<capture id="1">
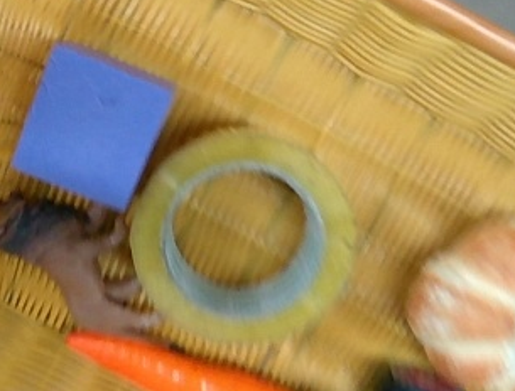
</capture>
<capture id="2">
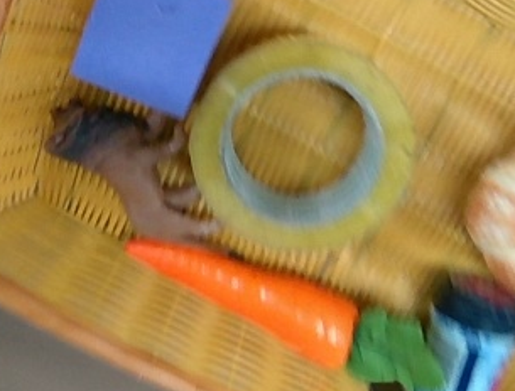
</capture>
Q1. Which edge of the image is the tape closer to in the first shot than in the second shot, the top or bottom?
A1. bottom

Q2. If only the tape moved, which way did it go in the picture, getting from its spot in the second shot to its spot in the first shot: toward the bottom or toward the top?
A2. toward the bottom

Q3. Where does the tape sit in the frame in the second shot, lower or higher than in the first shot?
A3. higher

